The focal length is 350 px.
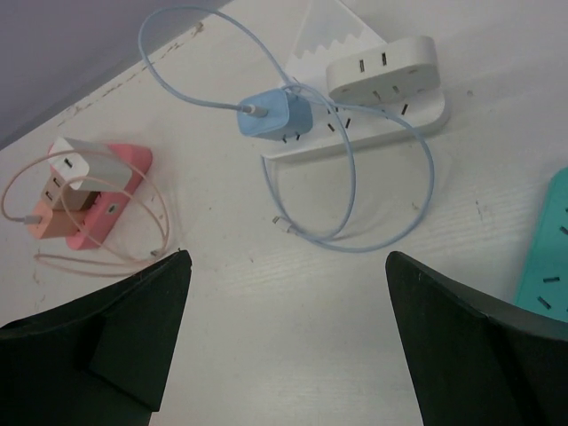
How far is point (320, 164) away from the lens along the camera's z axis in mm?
303

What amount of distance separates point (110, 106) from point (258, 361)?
0.37 metres

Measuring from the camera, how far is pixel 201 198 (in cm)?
36.4

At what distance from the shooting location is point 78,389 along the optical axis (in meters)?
0.07

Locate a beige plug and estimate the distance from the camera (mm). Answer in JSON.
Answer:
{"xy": [48, 217], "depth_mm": 367}

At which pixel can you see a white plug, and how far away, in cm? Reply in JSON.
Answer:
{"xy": [81, 165], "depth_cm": 33.1}

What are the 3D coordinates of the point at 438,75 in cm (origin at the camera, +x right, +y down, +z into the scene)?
(8.7, -8.4, 20.5)

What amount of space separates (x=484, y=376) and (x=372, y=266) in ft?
0.66

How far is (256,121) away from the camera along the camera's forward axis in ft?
0.81

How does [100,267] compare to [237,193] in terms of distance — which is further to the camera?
[100,267]

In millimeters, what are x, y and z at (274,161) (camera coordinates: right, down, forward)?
(-15, -53, 326)

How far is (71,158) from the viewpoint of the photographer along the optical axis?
13.19 inches

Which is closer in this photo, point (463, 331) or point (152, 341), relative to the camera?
point (463, 331)

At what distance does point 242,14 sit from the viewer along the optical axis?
36.2 centimetres

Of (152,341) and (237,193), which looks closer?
(152,341)

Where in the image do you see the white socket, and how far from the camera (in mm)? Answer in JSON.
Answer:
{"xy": [390, 67], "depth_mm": 190}

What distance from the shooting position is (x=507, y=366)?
6.7 centimetres

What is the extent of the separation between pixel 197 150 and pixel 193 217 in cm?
7.3

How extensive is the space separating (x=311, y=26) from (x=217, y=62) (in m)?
0.14

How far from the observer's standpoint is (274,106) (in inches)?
9.47
